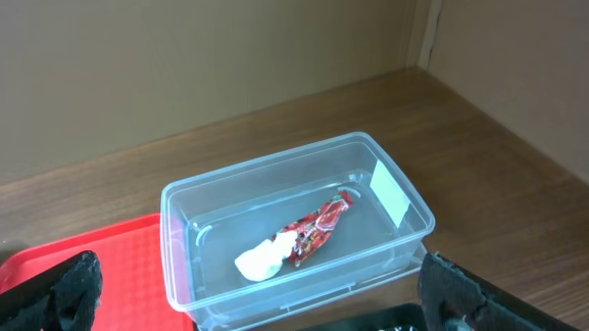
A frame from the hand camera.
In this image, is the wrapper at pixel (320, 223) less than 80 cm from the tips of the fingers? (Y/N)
Y
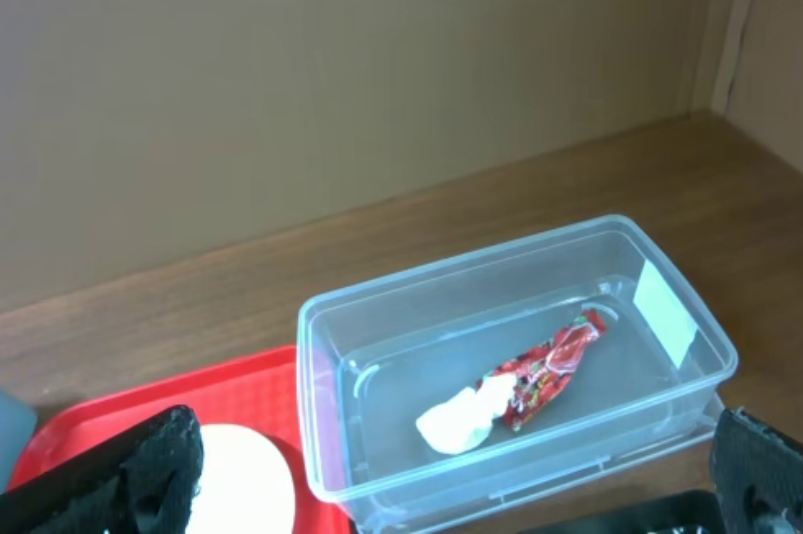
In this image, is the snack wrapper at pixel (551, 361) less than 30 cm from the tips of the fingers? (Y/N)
N
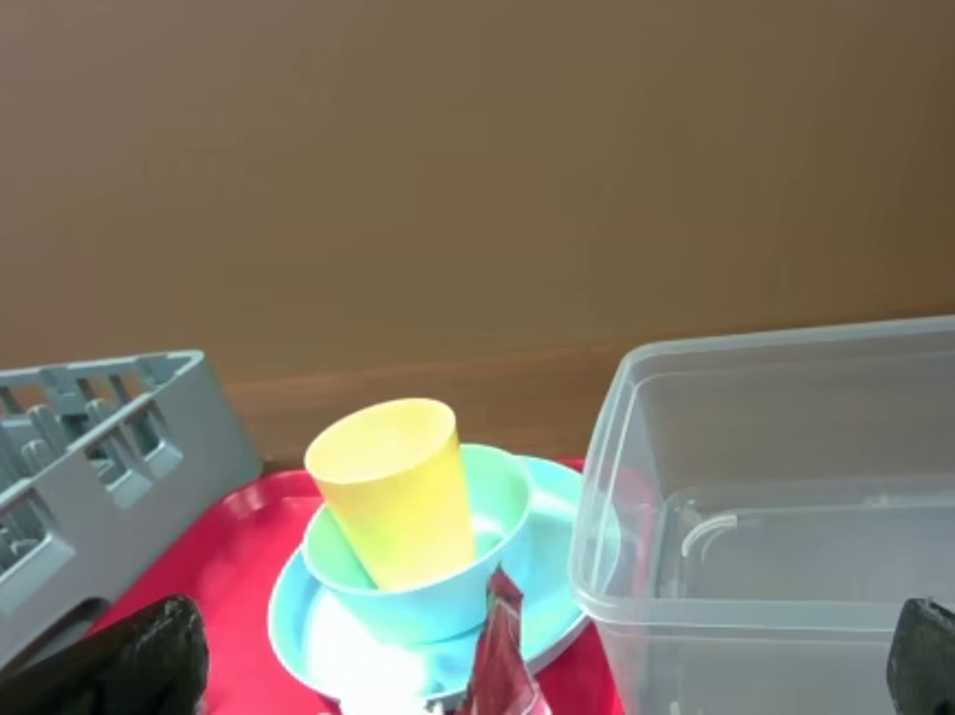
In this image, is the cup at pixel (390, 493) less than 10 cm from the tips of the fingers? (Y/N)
N
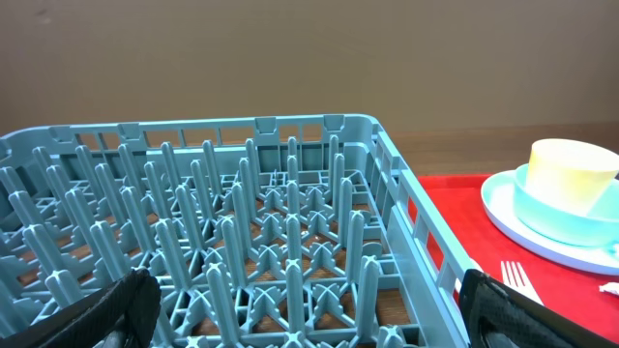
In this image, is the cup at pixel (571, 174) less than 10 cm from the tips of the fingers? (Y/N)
N
